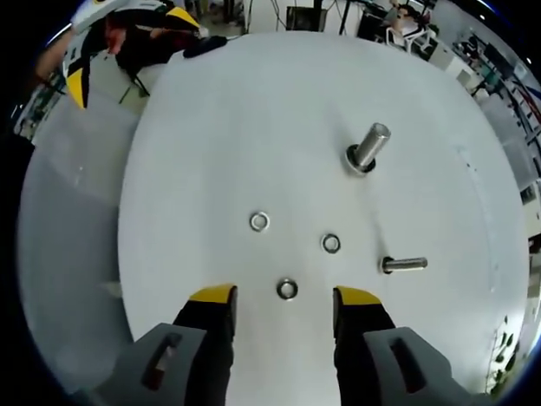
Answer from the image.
Q1. Depth of the large upright bolt at pixel 368,148 from the viewer (millimetres)? Return JSON.
A1. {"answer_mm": 145}

Q2. How much distance separates the camera from the thin small bolt at pixel 405,265 (millimetres)? Return JSON.
A2. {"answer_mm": 115}

Q3. Would you say the surface at 263,264 is behind the surface at 301,116, depth-wise, from the camera's view? Return JSON.
A3. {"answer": false}

Q4. Can you measure the surface at 308,101 to the large upright bolt at pixel 368,148 (millimetres)? Return JSON.
A4. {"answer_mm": 124}

Q5. Which is farther out, the surface at 371,64 or the surface at 308,101? Return JSON.
A5. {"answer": "surface at 371,64"}

Q6. What distance is the surface at 278,270 from the camera at (millimetres)? Return JSON.
A6. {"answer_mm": 155}

Q7. Find the depth of the surface at 283,304. I need it in millimetres. Return JSON.
A7. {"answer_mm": 144}

Q8. Depth estimate for the surface at 312,264, please. I need it in millimetres. Return JSON.
A8. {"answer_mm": 155}

